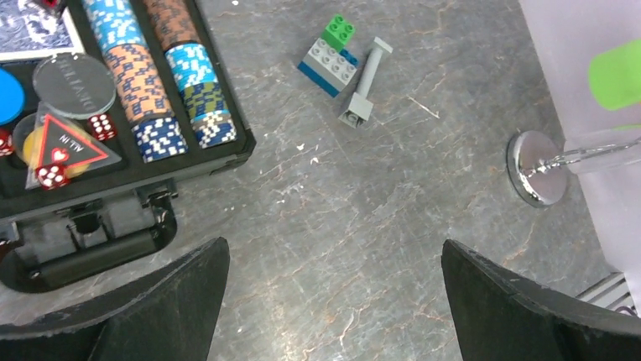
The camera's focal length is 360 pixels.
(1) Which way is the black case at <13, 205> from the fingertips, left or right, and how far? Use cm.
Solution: left by 25.1 cm
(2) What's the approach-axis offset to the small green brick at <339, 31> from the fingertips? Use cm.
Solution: 37.6 cm
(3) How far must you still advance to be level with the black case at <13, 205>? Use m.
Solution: 0.096 m
